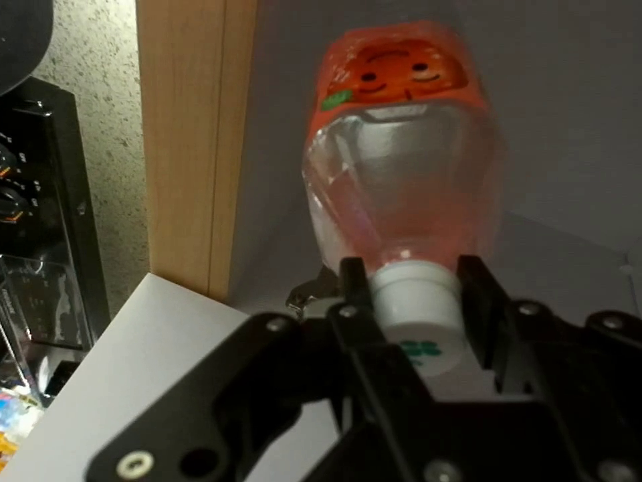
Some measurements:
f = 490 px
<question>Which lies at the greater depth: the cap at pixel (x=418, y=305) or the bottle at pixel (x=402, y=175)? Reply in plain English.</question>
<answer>The bottle is the more distant one.</answer>
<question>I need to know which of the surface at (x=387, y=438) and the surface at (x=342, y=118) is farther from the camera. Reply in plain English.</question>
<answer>The surface at (x=342, y=118), I'd say.</answer>
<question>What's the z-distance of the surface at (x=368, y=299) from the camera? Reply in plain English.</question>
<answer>Somewhere near 13.6 centimetres.</answer>
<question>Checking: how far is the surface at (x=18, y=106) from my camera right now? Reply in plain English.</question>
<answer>About 57.9 centimetres.</answer>
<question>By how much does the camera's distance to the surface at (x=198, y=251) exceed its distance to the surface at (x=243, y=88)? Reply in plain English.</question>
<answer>That's about 9.3 centimetres.</answer>
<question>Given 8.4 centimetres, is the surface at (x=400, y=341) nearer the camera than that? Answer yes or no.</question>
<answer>no</answer>
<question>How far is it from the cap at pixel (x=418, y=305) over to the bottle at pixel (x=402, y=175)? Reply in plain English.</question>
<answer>Estimated: 5.4 centimetres.</answer>
